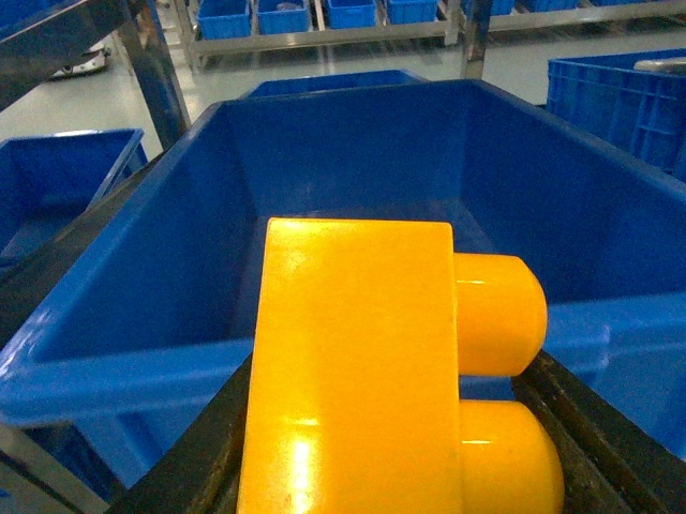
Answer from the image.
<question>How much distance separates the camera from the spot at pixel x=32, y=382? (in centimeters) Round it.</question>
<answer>About 16 cm.</answer>
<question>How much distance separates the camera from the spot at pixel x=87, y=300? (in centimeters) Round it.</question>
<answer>About 21 cm.</answer>
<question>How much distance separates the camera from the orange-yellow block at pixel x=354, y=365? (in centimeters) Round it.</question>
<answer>About 7 cm.</answer>
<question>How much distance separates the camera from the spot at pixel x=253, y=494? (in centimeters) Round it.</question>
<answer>About 6 cm.</answer>
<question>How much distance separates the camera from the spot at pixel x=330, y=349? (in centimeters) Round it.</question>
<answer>About 7 cm.</answer>
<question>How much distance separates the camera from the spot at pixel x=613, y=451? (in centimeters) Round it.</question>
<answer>About 7 cm.</answer>
